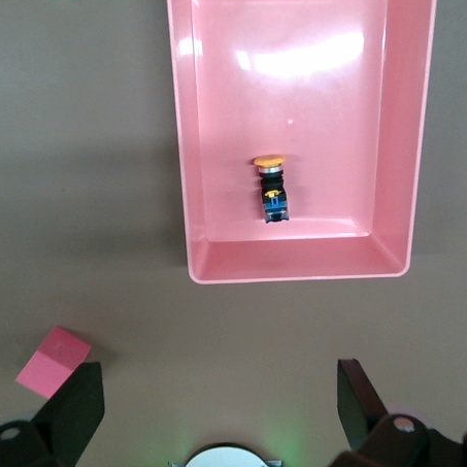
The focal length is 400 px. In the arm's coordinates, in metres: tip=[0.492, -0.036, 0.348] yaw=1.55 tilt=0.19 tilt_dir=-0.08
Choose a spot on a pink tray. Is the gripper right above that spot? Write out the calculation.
Pink tray: pixel (300, 65)
Spot straight below the gripper: (238, 182)
Offset right in the image ≈ 0.074 m
Offset up in the image ≈ 0.137 m
Image right, in the arm's axes = (cos(yaw), sin(yaw)) = (cos(1.55), sin(1.55)) = (0.021, 1.000)
Image up, in the arm's axes = (-sin(yaw), cos(yaw)) = (-1.000, 0.021)
Move = offset right * image right + offset up * image up = 0.074 * (0.021, 1.000) + 0.137 * (-1.000, 0.021) = (-0.135, 0.077) m
New position = tip + move = (0.492, -0.036) + (-0.135, 0.077) = (0.357, 0.041) m
Distance to move = sqrt((-0.135)^2 + 0.077^2) = 0.155 m
Lined up (within 0.02 m)? 0.155 >= 0.02, so no
